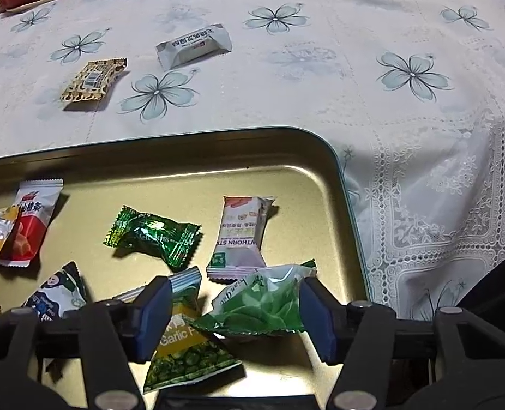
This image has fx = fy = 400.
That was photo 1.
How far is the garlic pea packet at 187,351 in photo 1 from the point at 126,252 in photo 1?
96mm.

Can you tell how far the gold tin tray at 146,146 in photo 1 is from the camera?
286mm.

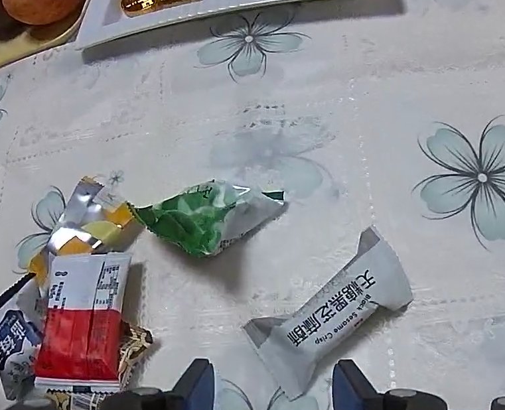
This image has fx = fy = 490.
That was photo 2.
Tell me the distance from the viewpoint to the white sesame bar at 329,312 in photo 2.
213mm.

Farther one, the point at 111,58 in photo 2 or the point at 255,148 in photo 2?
The point at 111,58 in photo 2.

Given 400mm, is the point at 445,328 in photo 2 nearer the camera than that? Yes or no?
Yes.

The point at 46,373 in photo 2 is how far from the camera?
226mm.

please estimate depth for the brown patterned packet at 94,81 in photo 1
370mm.

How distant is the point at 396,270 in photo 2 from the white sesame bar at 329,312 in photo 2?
40mm.

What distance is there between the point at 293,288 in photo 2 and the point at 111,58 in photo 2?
238mm.

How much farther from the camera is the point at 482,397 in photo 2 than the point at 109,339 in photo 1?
118mm.

